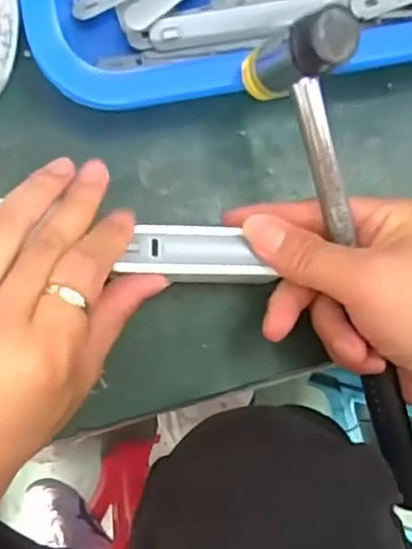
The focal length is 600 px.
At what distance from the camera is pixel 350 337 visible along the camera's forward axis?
29.1cm

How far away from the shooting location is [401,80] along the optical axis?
0.375 metres

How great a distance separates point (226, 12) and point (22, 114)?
0.121 m

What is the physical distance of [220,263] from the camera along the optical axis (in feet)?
1.002

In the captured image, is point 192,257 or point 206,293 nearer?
point 192,257

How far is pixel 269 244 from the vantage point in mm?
299

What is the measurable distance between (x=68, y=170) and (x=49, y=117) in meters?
0.081

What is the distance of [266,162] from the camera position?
35.7 cm

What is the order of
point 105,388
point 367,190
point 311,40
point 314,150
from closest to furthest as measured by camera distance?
point 311,40, point 314,150, point 105,388, point 367,190

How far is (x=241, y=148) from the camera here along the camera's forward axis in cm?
35.9

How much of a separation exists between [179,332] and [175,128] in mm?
116

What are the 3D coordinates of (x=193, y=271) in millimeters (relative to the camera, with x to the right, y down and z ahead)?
(-7, 0, 305)

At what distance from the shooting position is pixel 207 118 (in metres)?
0.360

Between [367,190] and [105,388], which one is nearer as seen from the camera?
[105,388]

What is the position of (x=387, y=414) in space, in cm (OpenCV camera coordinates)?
(9.3, 7.4, 31.3)

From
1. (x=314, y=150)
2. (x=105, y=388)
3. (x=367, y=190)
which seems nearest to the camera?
(x=314, y=150)

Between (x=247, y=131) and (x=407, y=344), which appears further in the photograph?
(x=247, y=131)

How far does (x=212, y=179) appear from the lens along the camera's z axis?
35.9 centimetres

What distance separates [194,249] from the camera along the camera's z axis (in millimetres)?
303

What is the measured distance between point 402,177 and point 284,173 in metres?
0.068

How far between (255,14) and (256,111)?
1.82 inches

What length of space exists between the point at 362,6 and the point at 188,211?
0.444 feet

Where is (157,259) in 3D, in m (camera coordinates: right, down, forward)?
(-0.025, -0.006, 0.298)
